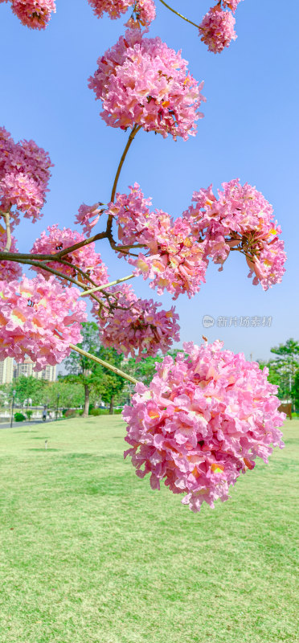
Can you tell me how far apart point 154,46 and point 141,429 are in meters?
1.93

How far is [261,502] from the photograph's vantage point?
7.93 m

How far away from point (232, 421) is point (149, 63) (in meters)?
1.74

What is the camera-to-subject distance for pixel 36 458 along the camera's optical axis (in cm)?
1273

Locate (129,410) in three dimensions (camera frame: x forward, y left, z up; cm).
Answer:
(167, 7, -32)

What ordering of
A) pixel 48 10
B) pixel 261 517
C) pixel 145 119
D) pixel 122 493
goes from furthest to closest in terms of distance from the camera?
pixel 122 493
pixel 261 517
pixel 48 10
pixel 145 119

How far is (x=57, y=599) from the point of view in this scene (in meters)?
4.26

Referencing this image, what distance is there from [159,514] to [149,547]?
142 cm

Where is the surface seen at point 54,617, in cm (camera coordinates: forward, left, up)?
(394, 82, -253)

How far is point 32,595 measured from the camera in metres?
4.34

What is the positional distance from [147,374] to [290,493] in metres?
27.2

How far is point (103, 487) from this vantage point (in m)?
8.94

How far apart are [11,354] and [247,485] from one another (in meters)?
8.64

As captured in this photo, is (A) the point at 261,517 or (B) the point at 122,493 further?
(B) the point at 122,493

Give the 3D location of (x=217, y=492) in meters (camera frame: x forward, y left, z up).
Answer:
(1.64, -0.24, -0.61)

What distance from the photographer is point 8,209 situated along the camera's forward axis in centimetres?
400

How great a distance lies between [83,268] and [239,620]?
331 centimetres

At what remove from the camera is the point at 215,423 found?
5.19ft

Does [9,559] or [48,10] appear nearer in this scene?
[48,10]

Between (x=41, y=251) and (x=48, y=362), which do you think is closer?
(x=48, y=362)

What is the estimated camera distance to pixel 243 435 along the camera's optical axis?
1610mm

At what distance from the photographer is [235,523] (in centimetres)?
662

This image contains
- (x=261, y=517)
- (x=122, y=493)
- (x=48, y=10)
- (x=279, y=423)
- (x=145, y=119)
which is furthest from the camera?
(x=122, y=493)
